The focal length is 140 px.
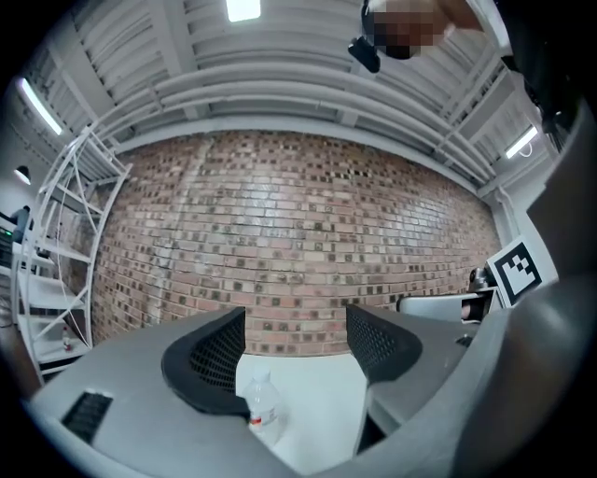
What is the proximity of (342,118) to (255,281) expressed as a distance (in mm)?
1669

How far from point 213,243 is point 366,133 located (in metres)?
1.72

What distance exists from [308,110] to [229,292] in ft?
6.40

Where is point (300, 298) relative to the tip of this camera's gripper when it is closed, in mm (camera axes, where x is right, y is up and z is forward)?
(19, -267, 568)

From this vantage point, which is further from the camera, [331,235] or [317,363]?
[331,235]

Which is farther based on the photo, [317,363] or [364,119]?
[364,119]

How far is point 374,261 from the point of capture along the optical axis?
0.78 metres

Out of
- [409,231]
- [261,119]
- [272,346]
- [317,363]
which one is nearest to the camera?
[317,363]

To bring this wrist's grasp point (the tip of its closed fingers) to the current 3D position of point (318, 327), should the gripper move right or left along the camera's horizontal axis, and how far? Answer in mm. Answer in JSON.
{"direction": "right", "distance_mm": 110}

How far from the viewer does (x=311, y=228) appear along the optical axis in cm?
80.3

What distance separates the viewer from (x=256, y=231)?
764mm

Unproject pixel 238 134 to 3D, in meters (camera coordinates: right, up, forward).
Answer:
(-0.493, 0.870, 1.013)

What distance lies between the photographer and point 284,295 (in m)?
0.67

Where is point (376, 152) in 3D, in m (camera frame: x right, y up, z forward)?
(0.777, 0.797, 1.127)

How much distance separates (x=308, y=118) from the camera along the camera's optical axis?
3.990ft

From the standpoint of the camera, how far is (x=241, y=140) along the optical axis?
3.251 ft

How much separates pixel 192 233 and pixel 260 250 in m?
0.43

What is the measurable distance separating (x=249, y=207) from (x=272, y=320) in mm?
635

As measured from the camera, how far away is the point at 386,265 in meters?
0.78

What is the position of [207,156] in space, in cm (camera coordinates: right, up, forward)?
(-68.8, 62.0, 91.0)

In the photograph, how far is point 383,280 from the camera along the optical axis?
746mm

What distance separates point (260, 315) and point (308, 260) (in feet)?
1.23

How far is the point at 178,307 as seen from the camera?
580 millimetres

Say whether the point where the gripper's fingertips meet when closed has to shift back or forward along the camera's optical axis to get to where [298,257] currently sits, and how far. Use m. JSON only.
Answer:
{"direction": "forward", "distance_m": 0.633}

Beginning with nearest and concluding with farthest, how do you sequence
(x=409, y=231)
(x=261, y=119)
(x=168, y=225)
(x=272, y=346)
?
1. (x=272, y=346)
2. (x=168, y=225)
3. (x=409, y=231)
4. (x=261, y=119)

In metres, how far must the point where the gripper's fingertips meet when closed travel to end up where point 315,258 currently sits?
0.65

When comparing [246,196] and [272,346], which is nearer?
[272,346]
